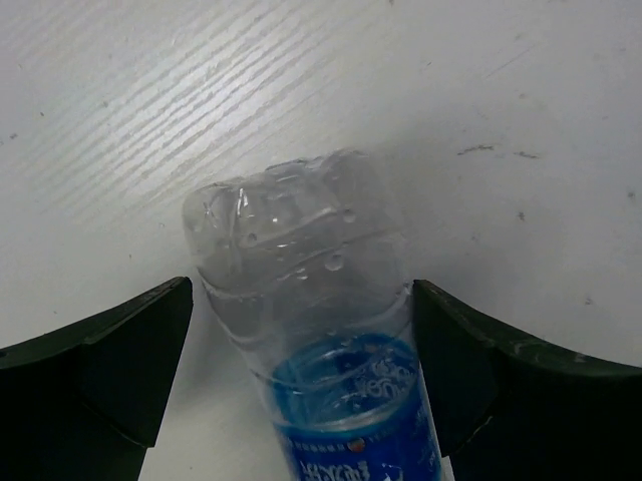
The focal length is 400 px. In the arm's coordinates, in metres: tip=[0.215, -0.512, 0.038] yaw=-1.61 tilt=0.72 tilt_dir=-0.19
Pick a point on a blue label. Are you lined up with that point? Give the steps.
Blue label: pixel (384, 443)
Going straight down, the gripper lands at: (299, 288)
Gap right in the picture ≈ 0.023 m
Gap up in the picture ≈ -0.039 m
Picture right, in the arm's axes = (cos(yaw), sin(yaw)) = (cos(-1.61), sin(-1.61)) = (-0.039, -0.999)
Picture up, in the arm's axes = (-sin(yaw), cos(yaw)) = (0.999, -0.039)
Move = gap right × picture right + gap up × picture up = 0.023 × (-0.039, -0.999) + (-0.039) × (0.999, -0.039) = (-0.040, -0.021) m
Goal = tip + move = (0.215, -0.512) + (-0.040, -0.021) = (0.175, -0.533) m
Length of the move = √((-0.040)² + (-0.021)²) = 0.045 m
Lined up (within 0.02 m)? 0.045 ≥ 0.02, so no
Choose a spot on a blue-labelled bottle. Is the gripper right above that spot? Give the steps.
Blue-labelled bottle: pixel (295, 243)
Going straight down, the gripper lands at: (299, 288)
Gap right in the picture ≈ -0.002 m
Gap up in the picture ≈ 0.017 m
Picture right, in the arm's axes = (cos(yaw), sin(yaw)) = (cos(-1.61), sin(-1.61)) = (-0.039, -0.999)
Picture up, in the arm's axes = (-sin(yaw), cos(yaw)) = (0.999, -0.039)
Move = gap right × picture right + gap up × picture up = -0.002 × (-0.039, -0.999) + 0.017 × (0.999, -0.039) = (0.017, 0.001) m
Goal = tip + move = (0.215, -0.512) + (0.017, 0.001) = (0.232, -0.511) m
Length of the move = √(0.017² + 0.001²) = 0.017 m
Lined up (within 0.02 m)? 0.017 < 0.02, so yes
